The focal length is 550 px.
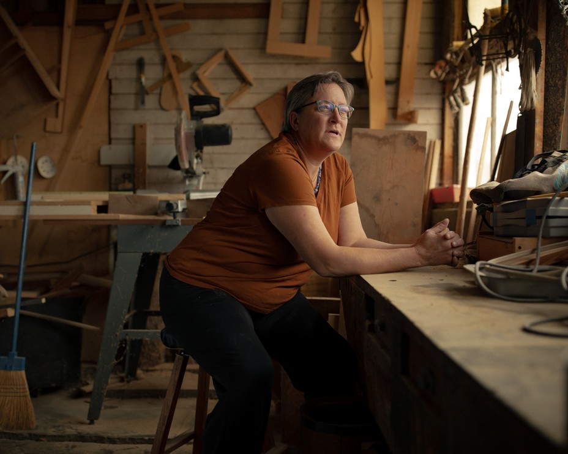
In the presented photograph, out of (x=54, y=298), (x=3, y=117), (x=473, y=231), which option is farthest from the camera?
(x=3, y=117)

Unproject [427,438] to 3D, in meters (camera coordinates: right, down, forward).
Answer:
(0.26, 0.39, 1.02)

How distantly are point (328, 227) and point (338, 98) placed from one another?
1.59 feet

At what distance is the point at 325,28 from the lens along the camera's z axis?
421 centimetres

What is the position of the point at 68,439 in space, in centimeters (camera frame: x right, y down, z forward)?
(-114, 113, 294)

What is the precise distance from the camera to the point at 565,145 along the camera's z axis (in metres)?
2.43

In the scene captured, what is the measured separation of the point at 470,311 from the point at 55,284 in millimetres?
3259

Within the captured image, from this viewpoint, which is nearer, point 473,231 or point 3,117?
point 473,231

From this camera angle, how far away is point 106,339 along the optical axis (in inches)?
124

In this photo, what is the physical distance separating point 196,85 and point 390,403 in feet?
11.1

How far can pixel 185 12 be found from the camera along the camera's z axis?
167 inches

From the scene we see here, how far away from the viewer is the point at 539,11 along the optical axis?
2492 millimetres

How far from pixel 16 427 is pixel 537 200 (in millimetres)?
2826

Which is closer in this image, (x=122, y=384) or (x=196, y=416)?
(x=196, y=416)

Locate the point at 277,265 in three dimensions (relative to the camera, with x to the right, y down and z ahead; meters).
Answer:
(-0.02, 0.14, 1.96)

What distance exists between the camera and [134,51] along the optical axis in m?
4.26

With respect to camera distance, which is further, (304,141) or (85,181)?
(85,181)

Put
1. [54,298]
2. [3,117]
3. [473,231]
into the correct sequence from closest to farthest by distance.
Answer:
1. [473,231]
2. [54,298]
3. [3,117]

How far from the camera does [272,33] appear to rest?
4.16 m

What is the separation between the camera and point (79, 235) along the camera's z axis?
4285mm

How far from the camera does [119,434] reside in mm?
2980

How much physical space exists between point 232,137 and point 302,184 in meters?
2.42

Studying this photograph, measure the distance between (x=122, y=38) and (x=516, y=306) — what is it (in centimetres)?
391
